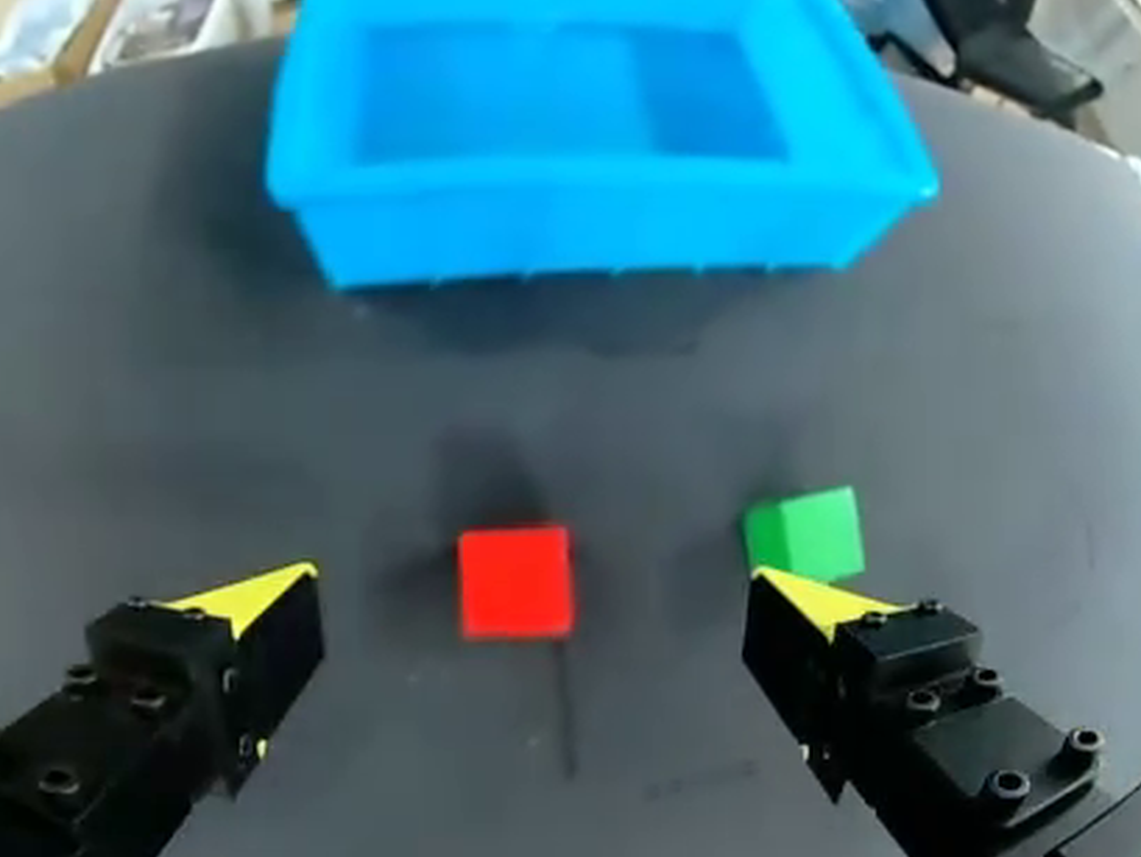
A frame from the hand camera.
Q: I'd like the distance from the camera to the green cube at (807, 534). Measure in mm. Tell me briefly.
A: Relative to the camera, the green cube at (807, 534) sits at a depth of 170 millimetres.
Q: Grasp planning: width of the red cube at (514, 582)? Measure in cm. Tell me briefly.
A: The red cube at (514, 582) measures 3.2 centimetres across.
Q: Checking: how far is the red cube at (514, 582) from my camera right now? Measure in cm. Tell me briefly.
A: The distance between the lens and the red cube at (514, 582) is 15.7 centimetres.
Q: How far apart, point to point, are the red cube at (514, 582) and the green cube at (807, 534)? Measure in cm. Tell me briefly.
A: The distance from the red cube at (514, 582) to the green cube at (807, 534) is 9.5 centimetres.
